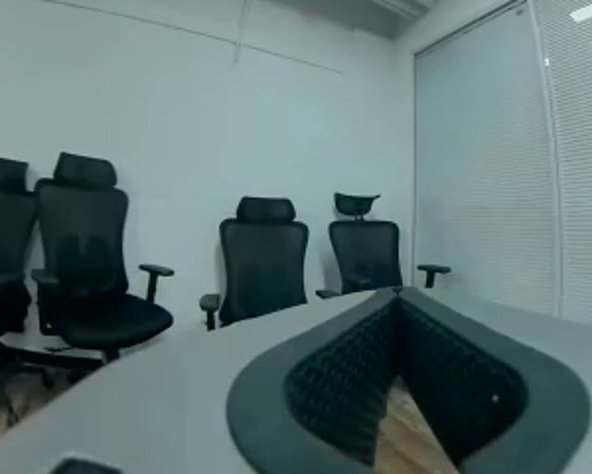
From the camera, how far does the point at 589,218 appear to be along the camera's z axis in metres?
0.940

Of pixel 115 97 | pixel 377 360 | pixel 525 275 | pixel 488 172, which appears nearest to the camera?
pixel 377 360

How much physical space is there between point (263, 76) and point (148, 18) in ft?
2.785

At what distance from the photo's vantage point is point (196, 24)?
1.686m

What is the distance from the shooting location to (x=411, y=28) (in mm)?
1912

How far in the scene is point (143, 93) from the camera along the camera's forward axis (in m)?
1.667

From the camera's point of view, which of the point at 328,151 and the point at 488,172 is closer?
the point at 488,172

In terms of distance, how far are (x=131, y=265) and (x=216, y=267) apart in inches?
19.16

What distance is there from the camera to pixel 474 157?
1522 mm

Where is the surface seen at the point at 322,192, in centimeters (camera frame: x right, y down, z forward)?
(17.9, -30.5, 210.9)

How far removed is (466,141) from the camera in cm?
155.9

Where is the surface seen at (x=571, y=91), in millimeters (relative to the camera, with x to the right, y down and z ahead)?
(1278, -618, 893)

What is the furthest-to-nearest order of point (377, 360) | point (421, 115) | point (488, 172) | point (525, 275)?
point (421, 115), point (488, 172), point (525, 275), point (377, 360)

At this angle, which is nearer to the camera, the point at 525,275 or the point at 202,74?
the point at 525,275

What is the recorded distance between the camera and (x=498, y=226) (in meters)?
1.420

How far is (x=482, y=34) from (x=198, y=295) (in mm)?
2410

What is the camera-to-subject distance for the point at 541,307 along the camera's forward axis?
1212mm

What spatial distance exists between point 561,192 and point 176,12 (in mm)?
2516

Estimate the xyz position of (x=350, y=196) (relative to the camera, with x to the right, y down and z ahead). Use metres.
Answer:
(0.359, -0.266, 2.011)

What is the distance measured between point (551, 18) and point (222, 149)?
6.859 ft

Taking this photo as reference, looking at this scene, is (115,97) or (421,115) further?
(421,115)

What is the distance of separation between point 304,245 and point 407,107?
1.312 meters

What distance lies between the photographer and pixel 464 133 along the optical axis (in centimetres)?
156.8
